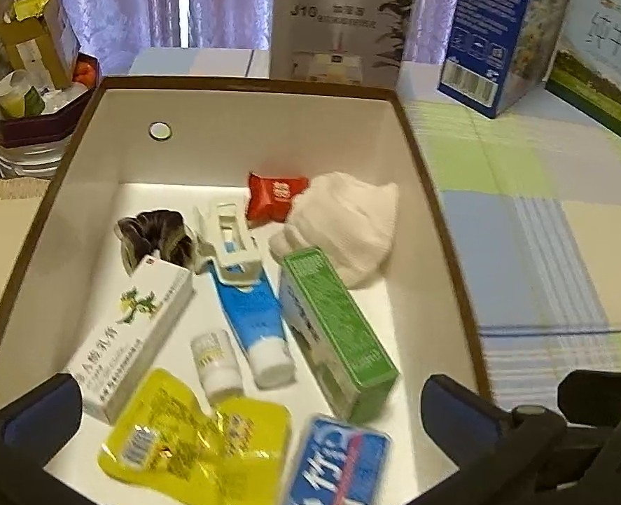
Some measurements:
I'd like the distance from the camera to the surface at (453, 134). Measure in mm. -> 587
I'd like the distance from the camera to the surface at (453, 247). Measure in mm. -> 300
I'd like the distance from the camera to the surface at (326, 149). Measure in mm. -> 451
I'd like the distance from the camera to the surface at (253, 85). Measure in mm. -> 403
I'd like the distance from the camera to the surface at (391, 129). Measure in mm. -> 417
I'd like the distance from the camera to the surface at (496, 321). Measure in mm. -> 408
